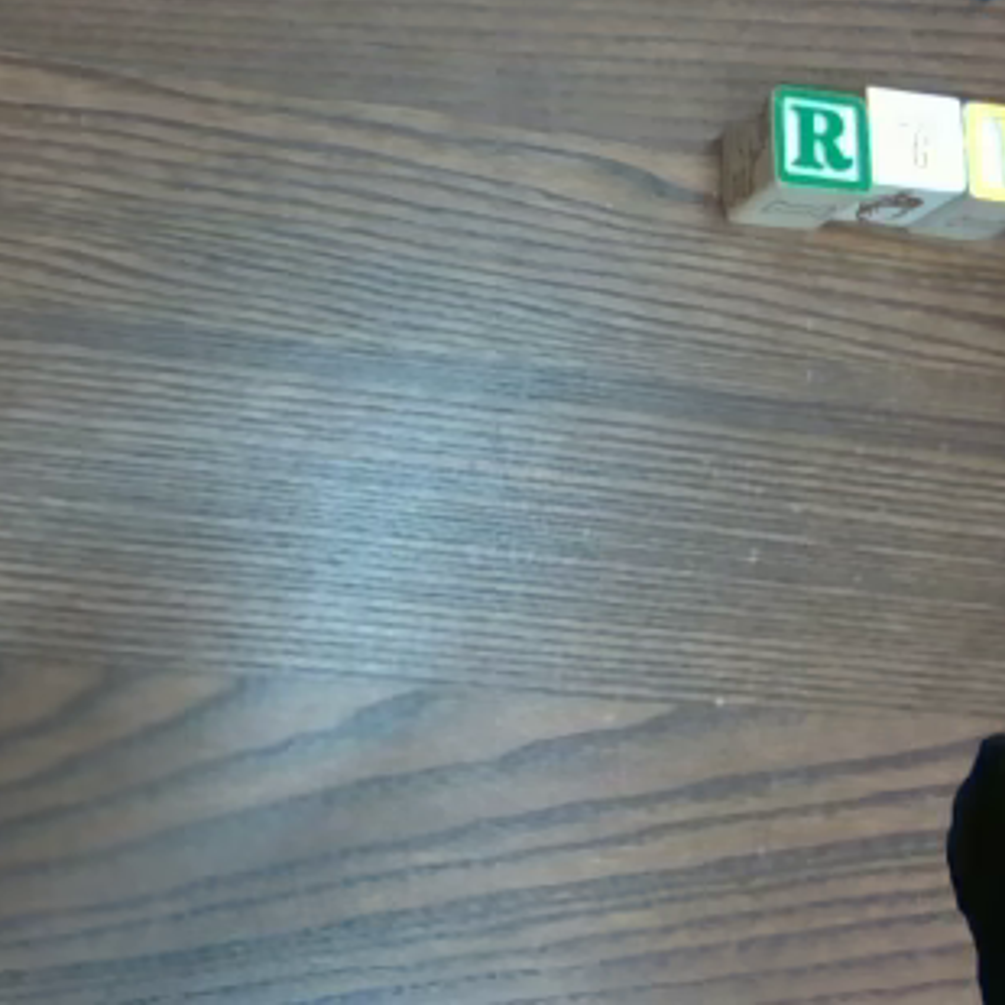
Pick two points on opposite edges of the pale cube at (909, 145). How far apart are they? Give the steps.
True size ≈ 3.8 cm
Edges: (898, 224), (918, 93)
Size in the image = √((918 - 898)² + (224 - 93)²) = 133 px
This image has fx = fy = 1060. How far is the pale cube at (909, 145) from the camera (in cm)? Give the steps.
Distance = focal length × true size / size in the image = 1060 × 3.8 / 133 = 30.3 cm
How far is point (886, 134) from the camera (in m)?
0.299
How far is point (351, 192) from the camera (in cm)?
30.0
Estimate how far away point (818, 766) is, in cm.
29.4
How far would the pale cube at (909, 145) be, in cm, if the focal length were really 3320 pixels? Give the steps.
Distance = focal length × true size / size in the image = 3320 × 3.8 / 133 = 94.9 cm
